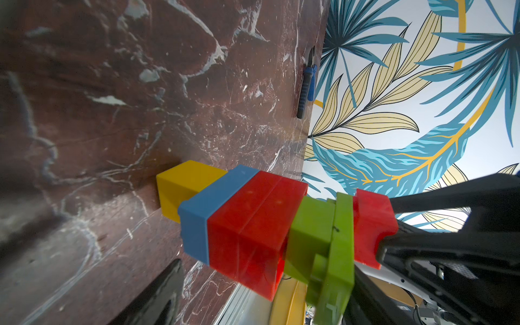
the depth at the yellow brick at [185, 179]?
Roughly 12.5 centimeters.
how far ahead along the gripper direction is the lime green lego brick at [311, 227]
I'd say 0.6 centimeters.
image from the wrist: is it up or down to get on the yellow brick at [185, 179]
Camera frame says up.
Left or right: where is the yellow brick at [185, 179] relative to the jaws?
Left, I think.
